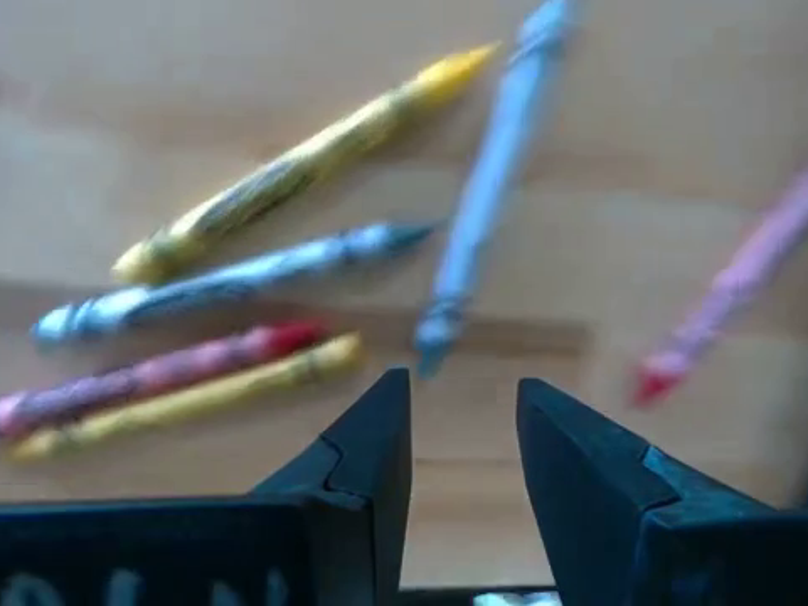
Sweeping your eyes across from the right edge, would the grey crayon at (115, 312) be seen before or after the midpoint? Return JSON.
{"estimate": "after"}
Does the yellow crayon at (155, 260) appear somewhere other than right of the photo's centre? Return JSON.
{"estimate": "yes"}
